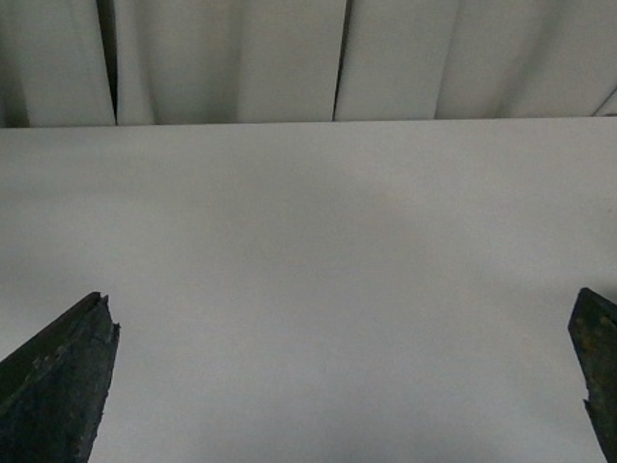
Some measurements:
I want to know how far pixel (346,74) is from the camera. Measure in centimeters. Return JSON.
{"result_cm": 52.7}
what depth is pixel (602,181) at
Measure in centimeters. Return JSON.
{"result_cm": 51.6}
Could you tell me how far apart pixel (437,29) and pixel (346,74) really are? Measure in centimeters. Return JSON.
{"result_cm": 9.1}
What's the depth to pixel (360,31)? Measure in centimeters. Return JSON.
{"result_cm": 49.6}
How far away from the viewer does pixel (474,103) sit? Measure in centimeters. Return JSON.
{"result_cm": 58.7}
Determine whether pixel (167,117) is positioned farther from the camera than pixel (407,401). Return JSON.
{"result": true}
